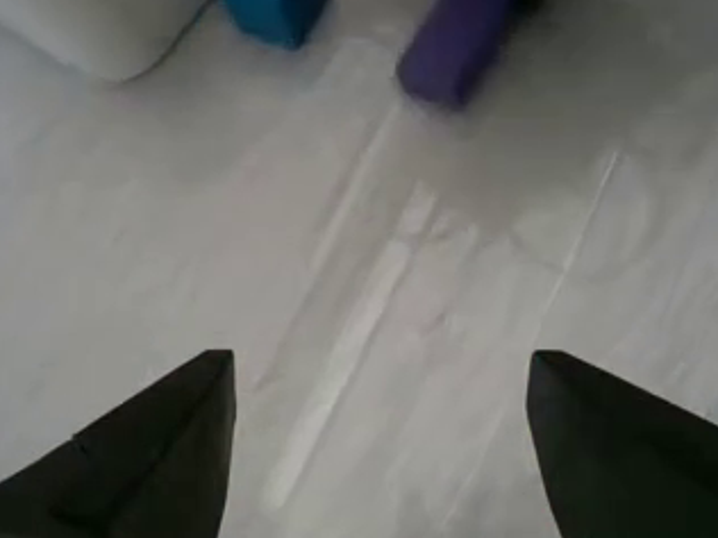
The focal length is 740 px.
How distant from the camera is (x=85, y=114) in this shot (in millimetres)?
295

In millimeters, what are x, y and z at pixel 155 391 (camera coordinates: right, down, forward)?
(-25, 15, 87)

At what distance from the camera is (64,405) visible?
0.255 meters

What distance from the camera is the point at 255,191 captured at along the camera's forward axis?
270 millimetres

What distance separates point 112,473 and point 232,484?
0.178 metres

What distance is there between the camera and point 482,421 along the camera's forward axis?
23.0cm

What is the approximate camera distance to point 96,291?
0.267 meters

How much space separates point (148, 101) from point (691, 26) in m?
0.202

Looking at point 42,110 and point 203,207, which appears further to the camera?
point 42,110

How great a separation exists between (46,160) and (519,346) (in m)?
0.199

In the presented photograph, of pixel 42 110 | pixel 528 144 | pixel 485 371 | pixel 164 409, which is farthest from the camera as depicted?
pixel 42 110

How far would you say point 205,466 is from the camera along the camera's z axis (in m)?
0.087

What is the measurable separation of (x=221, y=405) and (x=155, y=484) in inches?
0.94

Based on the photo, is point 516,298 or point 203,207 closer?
point 516,298

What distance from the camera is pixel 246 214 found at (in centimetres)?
26.7

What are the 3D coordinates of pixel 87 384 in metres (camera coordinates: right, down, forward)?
(-0.097, 0.042, 0.256)

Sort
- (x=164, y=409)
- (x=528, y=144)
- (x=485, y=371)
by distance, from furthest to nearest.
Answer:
(x=528, y=144) → (x=485, y=371) → (x=164, y=409)

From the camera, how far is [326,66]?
28.2cm

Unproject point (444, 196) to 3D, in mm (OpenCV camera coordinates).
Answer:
(28, -25, 256)

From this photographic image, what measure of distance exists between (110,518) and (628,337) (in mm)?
199

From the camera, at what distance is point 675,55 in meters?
0.259

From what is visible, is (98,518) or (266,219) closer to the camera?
(98,518)

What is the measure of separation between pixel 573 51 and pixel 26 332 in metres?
0.225
